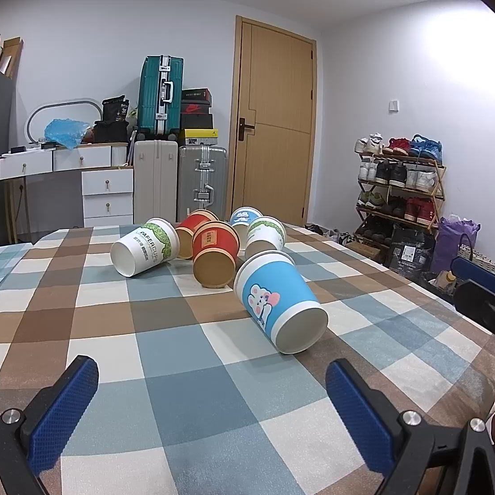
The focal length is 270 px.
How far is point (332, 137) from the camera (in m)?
2.323
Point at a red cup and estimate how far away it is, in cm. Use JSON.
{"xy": [215, 258], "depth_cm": 33.4}
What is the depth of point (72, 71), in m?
1.512
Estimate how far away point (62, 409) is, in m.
0.074
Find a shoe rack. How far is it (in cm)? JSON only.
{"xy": [398, 187], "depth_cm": 147.2}
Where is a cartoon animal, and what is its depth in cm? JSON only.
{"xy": [259, 302], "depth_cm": 24.3}
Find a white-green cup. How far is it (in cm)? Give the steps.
Pixel: (144, 251)
Edge pixels: (111, 260), (176, 233)
Apparent size = sqrt((176 - 111)^2 + (260 - 233)^2) = 70 px
Actual size ≈ 10.3 cm
Depth = focal length * actual size / apparent size = 270 * 10.3 / 70 = 39.7 cm
